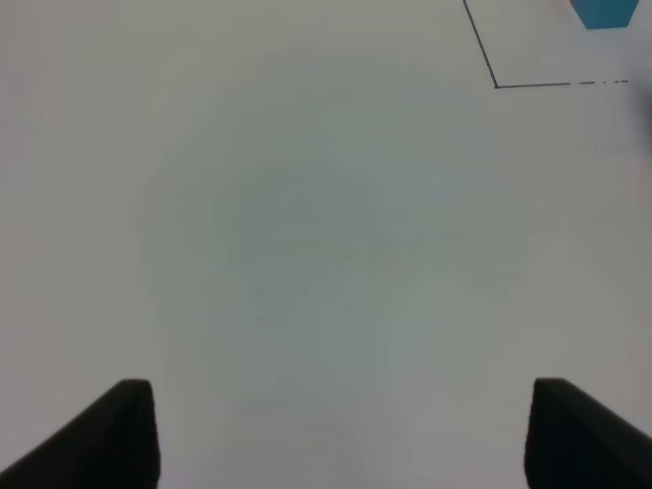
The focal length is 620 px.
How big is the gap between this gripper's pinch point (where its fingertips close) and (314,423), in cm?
23.8

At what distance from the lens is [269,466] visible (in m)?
0.34

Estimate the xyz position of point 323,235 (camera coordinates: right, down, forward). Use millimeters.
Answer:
(-6, -9, 428)

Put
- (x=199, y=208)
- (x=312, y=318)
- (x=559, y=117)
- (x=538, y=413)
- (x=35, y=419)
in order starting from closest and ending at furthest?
(x=538, y=413)
(x=35, y=419)
(x=312, y=318)
(x=199, y=208)
(x=559, y=117)

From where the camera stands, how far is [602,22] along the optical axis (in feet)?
1.90

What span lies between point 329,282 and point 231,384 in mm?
92

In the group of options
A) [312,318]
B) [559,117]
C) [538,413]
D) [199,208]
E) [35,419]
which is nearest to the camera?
[538,413]

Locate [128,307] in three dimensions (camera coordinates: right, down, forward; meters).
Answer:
(-0.126, 0.037, 0.387)

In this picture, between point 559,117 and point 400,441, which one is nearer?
point 400,441

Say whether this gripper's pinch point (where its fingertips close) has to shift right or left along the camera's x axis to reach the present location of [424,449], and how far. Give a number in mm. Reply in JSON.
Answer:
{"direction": "right", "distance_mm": 48}

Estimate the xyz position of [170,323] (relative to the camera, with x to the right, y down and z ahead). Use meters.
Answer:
(-0.099, 0.046, 0.382)

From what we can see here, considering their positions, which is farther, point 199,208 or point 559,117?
point 559,117

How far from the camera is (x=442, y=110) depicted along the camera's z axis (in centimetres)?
50.8

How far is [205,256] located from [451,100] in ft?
0.81

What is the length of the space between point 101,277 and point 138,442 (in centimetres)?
30.6

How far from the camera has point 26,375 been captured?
0.36 meters

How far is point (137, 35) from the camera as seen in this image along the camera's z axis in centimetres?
54.0

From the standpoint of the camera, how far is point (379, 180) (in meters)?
0.46

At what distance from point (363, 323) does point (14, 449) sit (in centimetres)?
20.6

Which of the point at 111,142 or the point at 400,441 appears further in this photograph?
the point at 111,142

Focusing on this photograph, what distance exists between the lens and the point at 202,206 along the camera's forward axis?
17.22 inches

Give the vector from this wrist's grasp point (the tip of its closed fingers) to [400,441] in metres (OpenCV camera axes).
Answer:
(0.035, 0.078, 0.224)

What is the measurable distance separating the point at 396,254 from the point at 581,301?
12.4 centimetres

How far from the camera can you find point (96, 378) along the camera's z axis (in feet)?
1.18

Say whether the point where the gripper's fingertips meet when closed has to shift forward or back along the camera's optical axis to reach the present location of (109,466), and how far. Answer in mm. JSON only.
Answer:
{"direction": "back", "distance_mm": 20}

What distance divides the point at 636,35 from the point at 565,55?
8.0 cm

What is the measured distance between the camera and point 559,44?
22.22 inches
